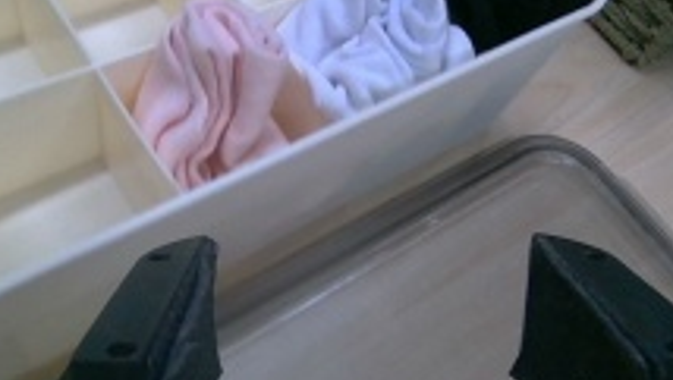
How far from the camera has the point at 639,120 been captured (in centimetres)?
33.9

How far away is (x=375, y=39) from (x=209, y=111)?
6.1 cm

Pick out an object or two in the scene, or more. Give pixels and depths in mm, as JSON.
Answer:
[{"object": "rolled pink sock", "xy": [212, 89], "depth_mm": 204}]

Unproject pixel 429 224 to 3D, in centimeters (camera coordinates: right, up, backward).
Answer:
(3.6, -1.4, -27.0)

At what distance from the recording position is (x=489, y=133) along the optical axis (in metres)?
0.307

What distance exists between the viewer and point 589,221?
0.962ft

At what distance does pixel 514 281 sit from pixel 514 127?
3.13 inches

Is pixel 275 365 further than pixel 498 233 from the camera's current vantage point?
No

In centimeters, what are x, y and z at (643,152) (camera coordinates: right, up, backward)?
(14.3, 1.7, -32.8)

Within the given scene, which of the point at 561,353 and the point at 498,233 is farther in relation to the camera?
the point at 498,233

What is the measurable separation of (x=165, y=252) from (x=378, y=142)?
0.130 meters

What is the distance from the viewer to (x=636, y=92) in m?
0.349

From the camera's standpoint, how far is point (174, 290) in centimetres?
8.5

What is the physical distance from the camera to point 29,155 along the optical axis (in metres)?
0.219

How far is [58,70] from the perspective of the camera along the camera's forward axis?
0.243 metres

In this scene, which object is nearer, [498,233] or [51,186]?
[51,186]

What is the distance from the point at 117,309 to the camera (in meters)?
0.080

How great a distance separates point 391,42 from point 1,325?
0.142 metres
